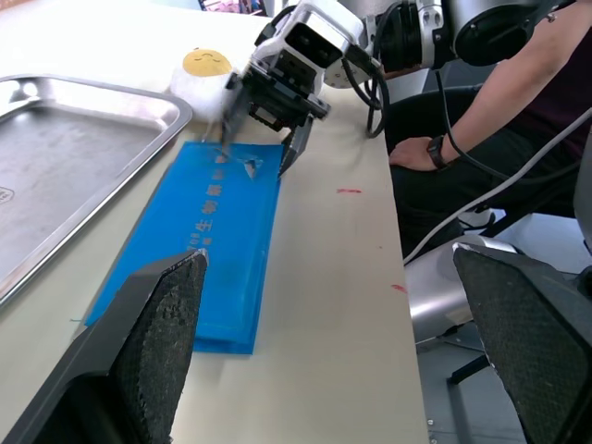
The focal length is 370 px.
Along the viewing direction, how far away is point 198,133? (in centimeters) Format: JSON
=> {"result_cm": 33.9}
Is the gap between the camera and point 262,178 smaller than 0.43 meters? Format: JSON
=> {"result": true}
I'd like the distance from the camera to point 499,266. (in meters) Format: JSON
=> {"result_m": 0.083}
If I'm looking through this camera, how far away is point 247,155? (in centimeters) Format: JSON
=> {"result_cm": 29.7}
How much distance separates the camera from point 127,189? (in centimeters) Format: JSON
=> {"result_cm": 27.8}
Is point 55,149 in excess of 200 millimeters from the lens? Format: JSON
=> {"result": true}
